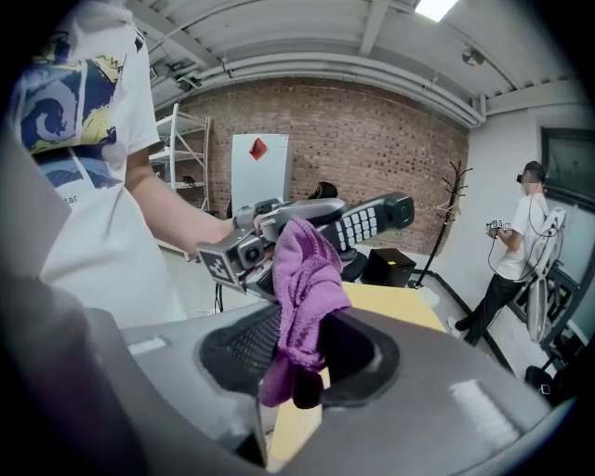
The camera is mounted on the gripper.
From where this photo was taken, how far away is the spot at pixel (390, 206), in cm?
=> roughly 15.6 cm
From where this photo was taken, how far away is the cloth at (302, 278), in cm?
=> roughly 9.9 cm
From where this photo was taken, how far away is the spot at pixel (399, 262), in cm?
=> roughly 129.3 cm
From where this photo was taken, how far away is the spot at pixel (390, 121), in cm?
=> roughly 127.9 cm
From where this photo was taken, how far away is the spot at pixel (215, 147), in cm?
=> roughly 166.6 cm
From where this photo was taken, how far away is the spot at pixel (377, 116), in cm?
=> roughly 128.9 cm
